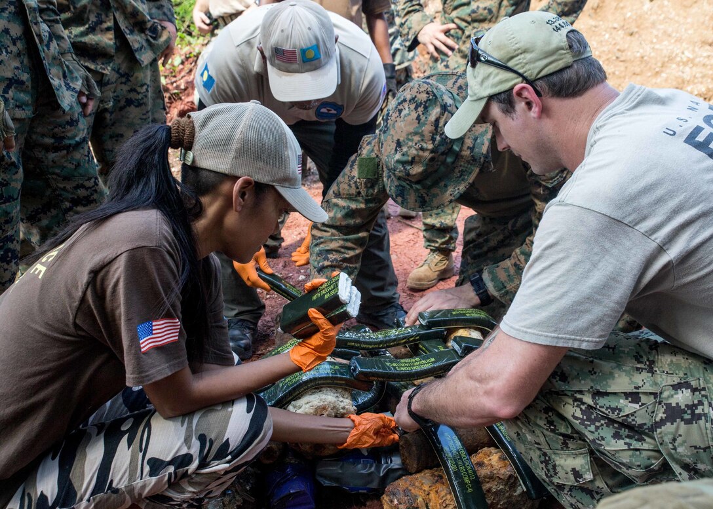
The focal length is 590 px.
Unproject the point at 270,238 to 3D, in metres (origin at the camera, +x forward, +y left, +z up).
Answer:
(4.76, 0.69, 0.13)

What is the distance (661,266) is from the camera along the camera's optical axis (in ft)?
5.74

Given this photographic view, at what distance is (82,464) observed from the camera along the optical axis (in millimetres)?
1975

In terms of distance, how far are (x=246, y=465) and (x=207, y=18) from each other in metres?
4.51

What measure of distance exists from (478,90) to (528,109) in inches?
9.2

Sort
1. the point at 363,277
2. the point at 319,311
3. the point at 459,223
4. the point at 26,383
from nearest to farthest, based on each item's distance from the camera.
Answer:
the point at 26,383
the point at 319,311
the point at 363,277
the point at 459,223

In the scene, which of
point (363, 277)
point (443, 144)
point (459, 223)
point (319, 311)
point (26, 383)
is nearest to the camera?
point (26, 383)

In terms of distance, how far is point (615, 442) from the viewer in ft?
6.55

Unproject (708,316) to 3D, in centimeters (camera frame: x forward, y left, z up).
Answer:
(192, -114, -20)

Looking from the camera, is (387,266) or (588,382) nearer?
(588,382)

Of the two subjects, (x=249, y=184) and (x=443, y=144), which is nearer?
(x=249, y=184)

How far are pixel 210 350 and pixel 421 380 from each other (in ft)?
3.34

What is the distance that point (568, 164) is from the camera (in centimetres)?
218

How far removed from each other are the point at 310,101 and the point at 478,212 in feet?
4.46

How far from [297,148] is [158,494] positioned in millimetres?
1337

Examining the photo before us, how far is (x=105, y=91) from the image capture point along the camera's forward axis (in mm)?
3906

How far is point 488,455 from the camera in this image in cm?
245

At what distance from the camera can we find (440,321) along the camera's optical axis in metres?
2.97

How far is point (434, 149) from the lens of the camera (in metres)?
2.95

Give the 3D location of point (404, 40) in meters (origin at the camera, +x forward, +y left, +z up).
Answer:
(5.24, -0.42, 1.90)

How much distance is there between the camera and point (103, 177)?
4.49 m

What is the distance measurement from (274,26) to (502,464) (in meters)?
2.41
